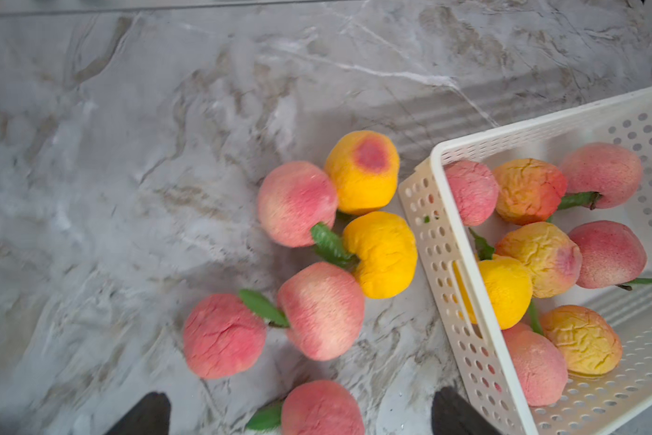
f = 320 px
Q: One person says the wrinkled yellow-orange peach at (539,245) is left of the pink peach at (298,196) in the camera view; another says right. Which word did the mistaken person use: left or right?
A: Left
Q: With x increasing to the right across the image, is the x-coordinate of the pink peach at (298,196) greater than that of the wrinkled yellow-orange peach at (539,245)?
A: No
